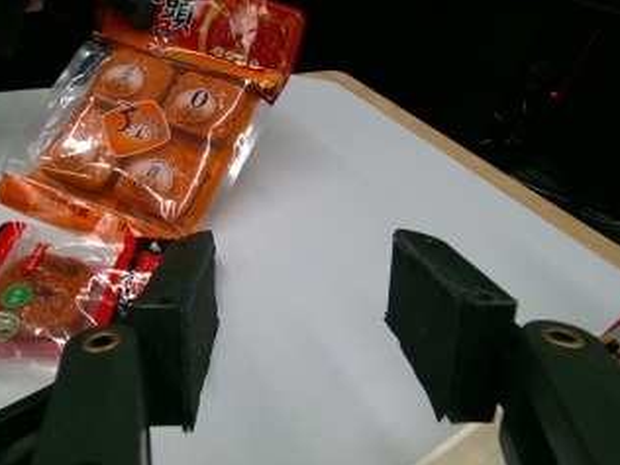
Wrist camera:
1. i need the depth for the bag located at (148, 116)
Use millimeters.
331 millimeters
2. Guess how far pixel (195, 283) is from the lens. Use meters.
0.078 meters
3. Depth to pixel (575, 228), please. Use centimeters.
45.6 centimeters
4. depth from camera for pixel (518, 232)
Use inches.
16.4 inches
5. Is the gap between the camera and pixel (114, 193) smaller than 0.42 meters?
Yes
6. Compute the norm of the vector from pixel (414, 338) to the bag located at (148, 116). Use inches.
12.0 inches
